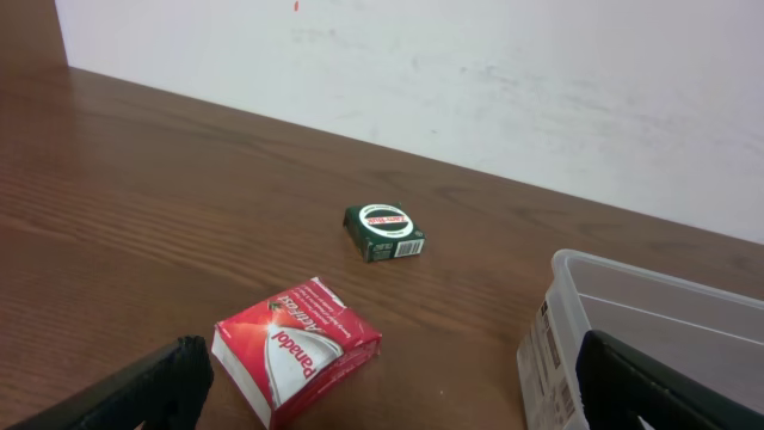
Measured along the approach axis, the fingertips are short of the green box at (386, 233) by 259 millimeters.
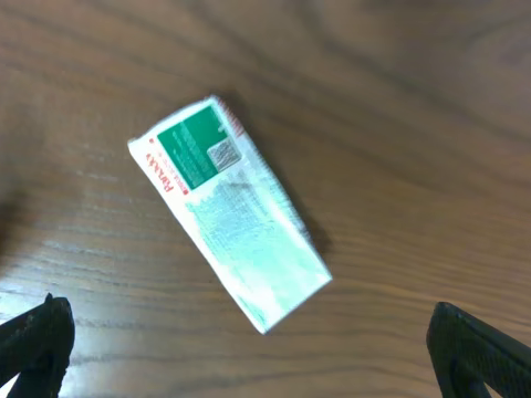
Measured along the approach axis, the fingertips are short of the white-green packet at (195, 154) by 109 millimeters.
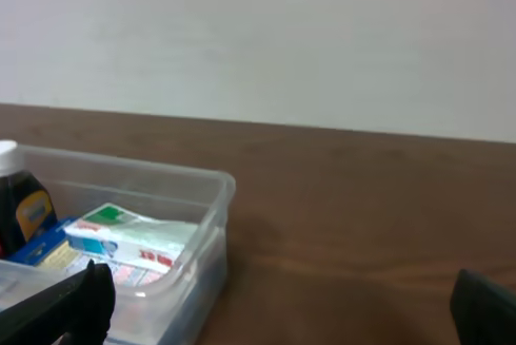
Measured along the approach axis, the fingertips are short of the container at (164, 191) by 196 millimeters.
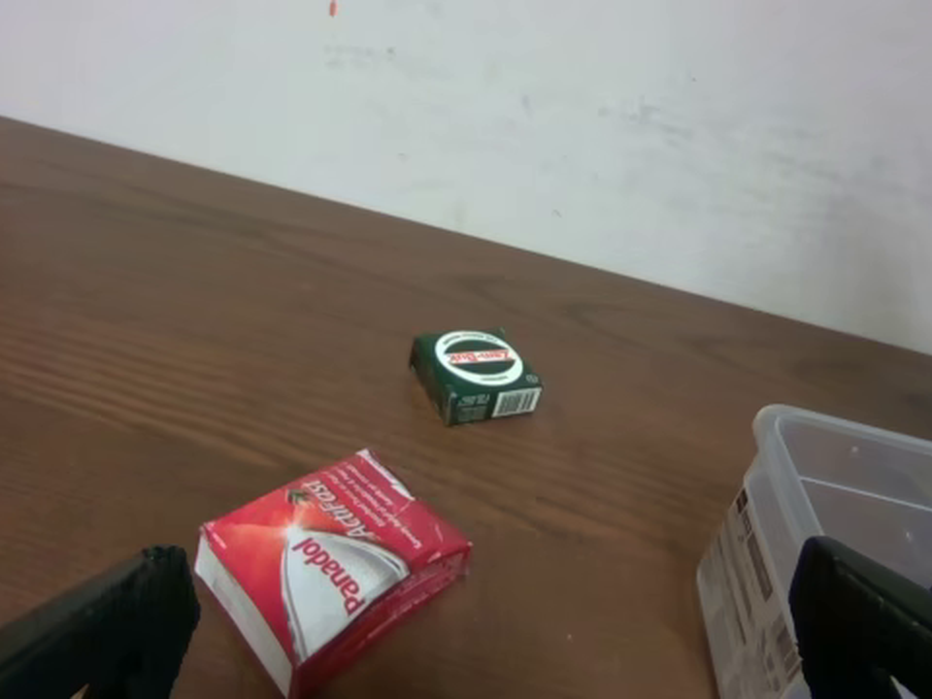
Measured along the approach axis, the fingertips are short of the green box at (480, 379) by 259 millimeters.
